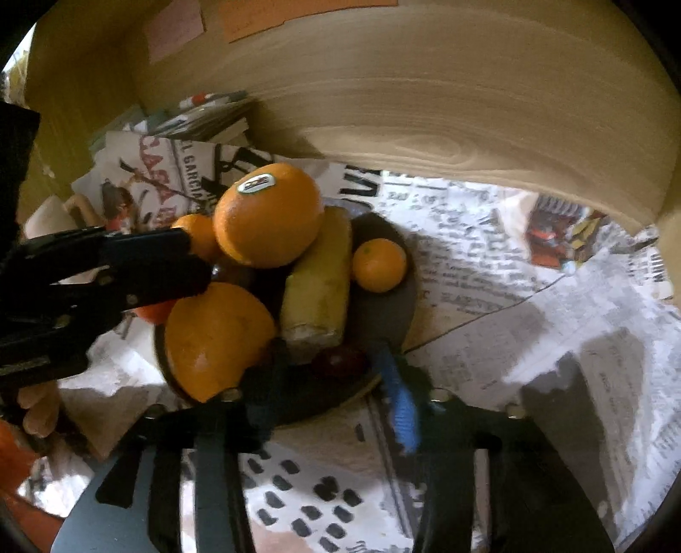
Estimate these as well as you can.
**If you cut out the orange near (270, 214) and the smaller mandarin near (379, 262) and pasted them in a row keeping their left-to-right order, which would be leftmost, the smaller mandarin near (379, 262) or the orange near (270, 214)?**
The orange.

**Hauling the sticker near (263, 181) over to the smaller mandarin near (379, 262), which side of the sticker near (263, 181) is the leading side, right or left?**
Right.

